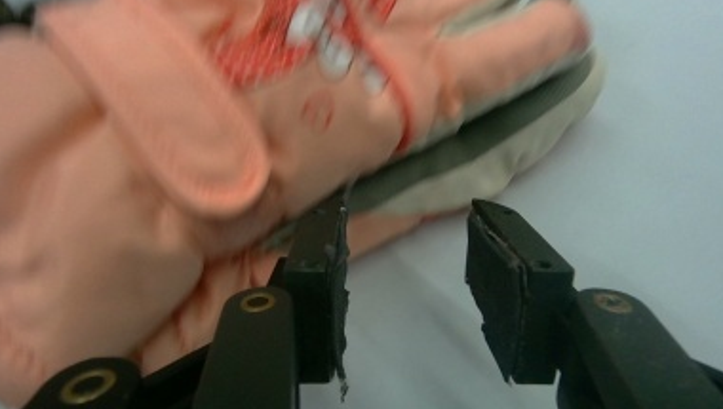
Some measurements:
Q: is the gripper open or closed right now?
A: it's open
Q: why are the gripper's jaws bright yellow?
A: they aren't yellow, the gripper's jaws are black.
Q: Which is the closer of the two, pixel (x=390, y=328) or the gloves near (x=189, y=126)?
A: The gloves near (x=189, y=126).
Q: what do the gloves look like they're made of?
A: some kind of fabric
